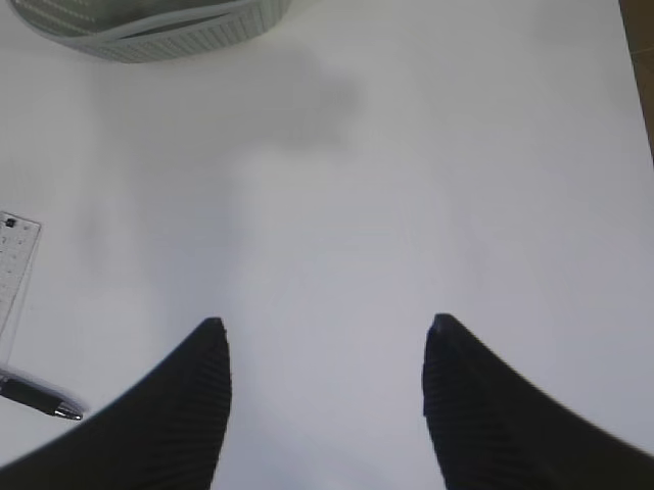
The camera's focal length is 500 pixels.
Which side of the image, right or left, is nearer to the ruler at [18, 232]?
Left.
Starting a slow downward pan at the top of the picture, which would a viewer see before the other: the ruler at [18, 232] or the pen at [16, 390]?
The ruler.
